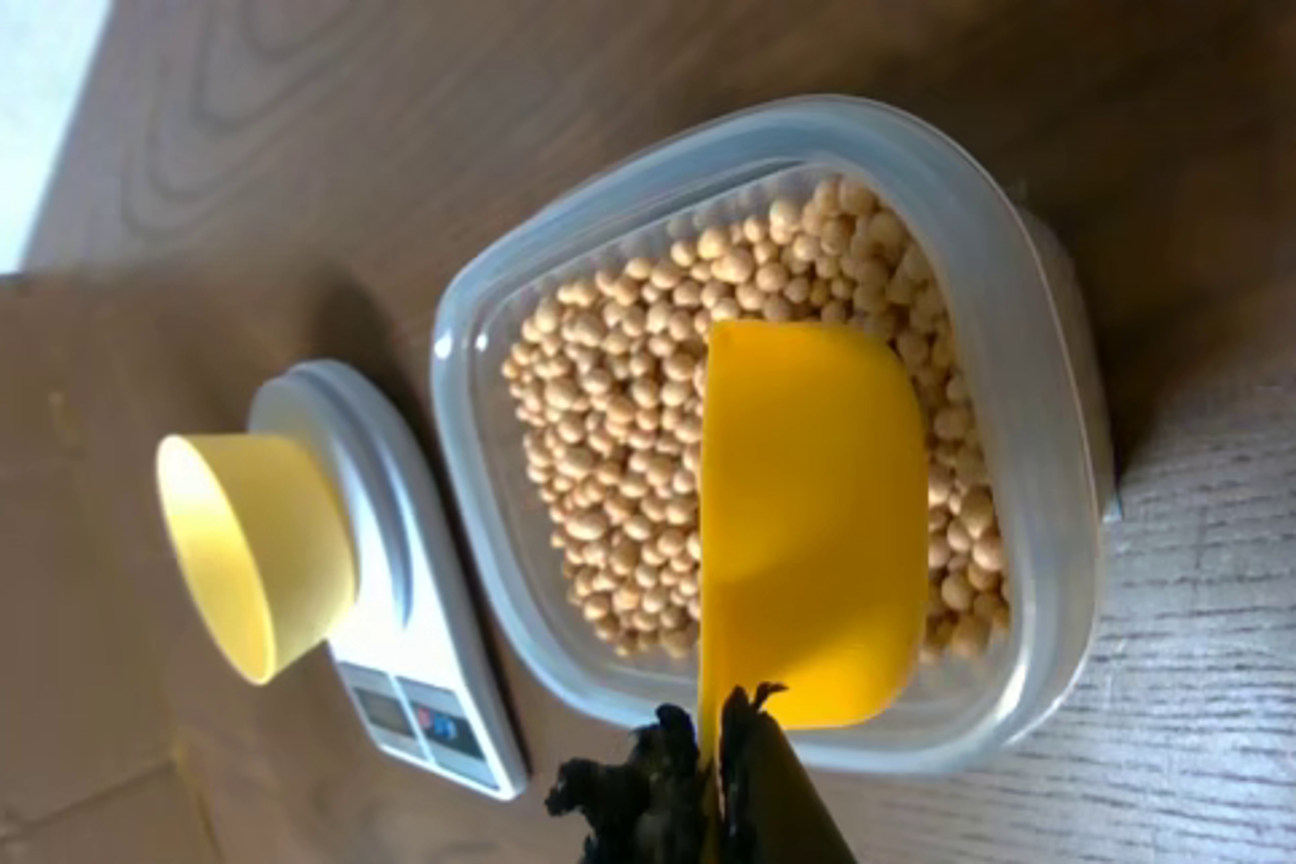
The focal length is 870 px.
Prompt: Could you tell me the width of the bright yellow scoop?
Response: 31 millimetres

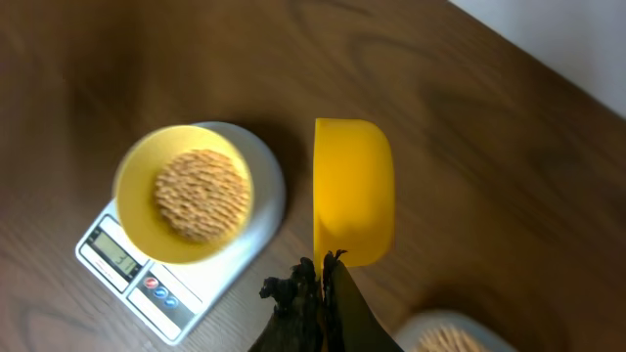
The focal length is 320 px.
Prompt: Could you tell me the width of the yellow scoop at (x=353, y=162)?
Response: 29 millimetres

